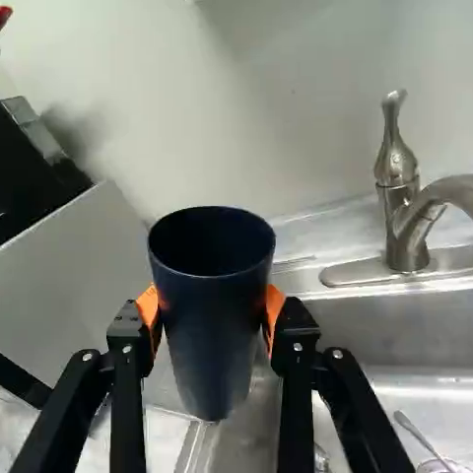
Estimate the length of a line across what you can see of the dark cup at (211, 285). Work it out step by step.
Real size: about 16.7 cm
Edge pixels: (211, 207), (211, 420)
Size in the image = 420 - 207 = 213 px
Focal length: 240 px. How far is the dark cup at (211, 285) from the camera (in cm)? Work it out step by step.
Depth = focal length * real size / size in the image = 240 * 16.7 / 213 = 18.8 cm
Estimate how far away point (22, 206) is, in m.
0.38
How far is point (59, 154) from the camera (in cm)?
47.7
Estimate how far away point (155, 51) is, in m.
0.40
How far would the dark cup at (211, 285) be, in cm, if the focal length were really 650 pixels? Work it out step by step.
Depth = focal length * real size / size in the image = 650 * 16.7 / 213 = 51.0 cm
